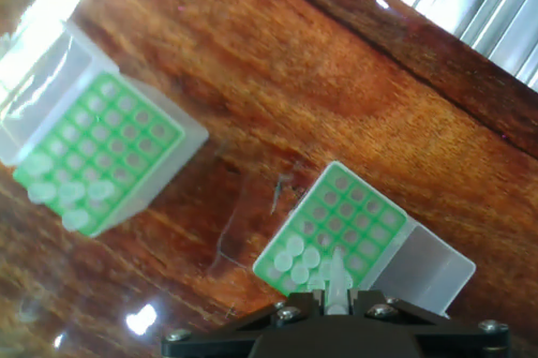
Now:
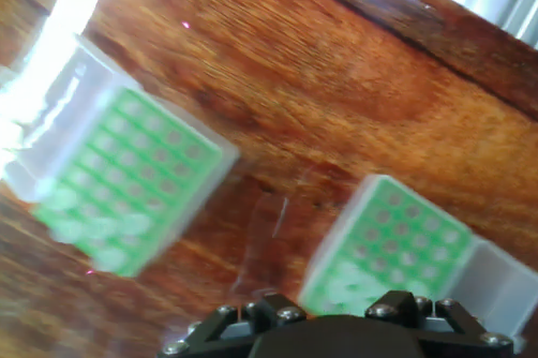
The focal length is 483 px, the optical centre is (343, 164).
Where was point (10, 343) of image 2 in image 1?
out of view
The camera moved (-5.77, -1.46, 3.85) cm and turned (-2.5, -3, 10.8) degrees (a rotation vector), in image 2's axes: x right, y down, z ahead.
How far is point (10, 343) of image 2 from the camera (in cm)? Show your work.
In image 1: out of view, so can't triangulate
Depth ≈ 46.3 cm
